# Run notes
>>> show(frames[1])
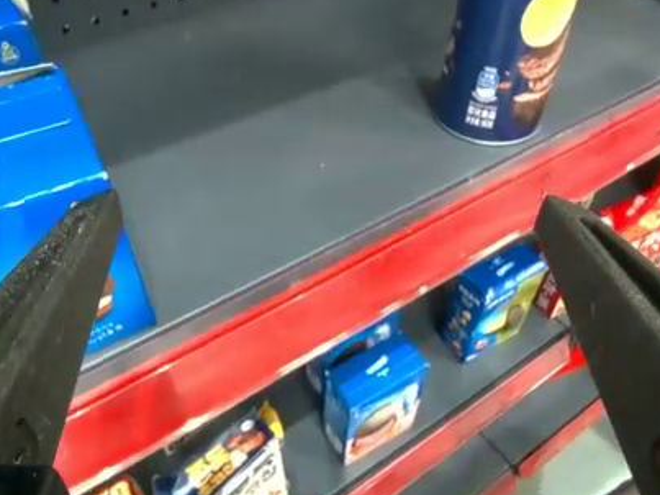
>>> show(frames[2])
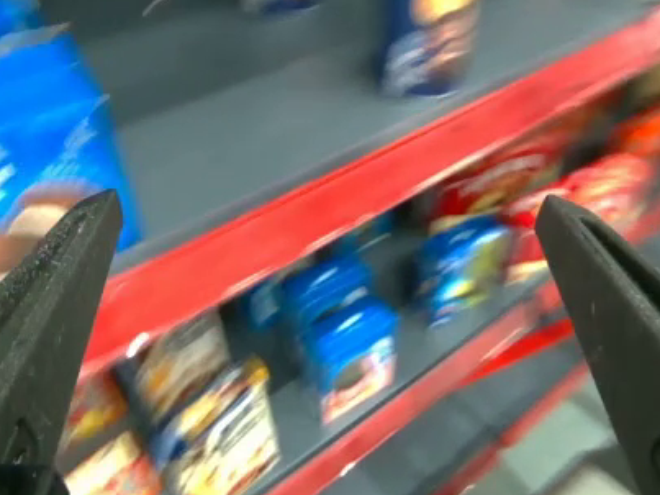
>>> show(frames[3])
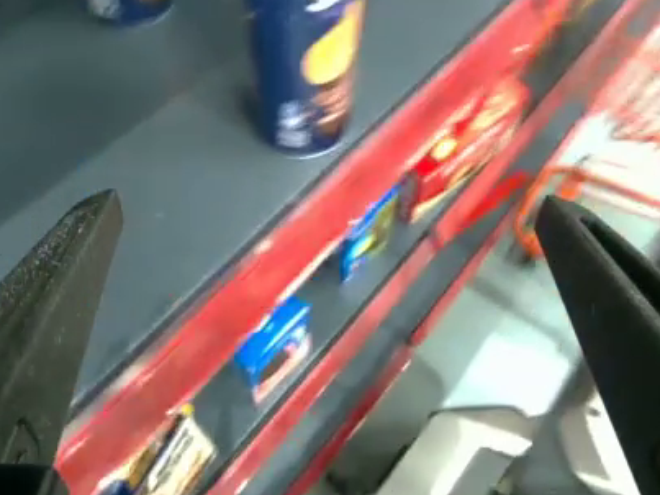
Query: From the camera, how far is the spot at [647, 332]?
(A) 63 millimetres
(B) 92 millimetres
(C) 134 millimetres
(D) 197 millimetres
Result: B
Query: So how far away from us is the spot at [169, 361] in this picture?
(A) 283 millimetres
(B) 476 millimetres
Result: A
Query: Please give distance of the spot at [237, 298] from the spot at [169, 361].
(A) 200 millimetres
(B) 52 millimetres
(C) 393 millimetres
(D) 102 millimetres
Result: B
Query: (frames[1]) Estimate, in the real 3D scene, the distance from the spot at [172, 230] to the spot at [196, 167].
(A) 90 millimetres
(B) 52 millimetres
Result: B
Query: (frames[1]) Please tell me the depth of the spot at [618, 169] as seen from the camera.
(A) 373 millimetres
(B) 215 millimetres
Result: A
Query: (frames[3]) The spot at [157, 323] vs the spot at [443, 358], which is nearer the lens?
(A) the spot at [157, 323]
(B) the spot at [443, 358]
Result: A
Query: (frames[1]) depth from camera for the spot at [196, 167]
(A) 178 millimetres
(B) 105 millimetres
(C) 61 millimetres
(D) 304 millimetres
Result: D
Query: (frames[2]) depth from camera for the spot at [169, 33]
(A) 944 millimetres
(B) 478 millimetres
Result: B
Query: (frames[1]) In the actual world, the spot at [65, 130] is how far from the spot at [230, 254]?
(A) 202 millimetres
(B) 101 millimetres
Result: B
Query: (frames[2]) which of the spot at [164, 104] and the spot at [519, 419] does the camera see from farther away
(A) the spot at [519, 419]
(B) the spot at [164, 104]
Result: A
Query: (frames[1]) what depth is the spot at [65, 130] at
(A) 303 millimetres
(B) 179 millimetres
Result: B
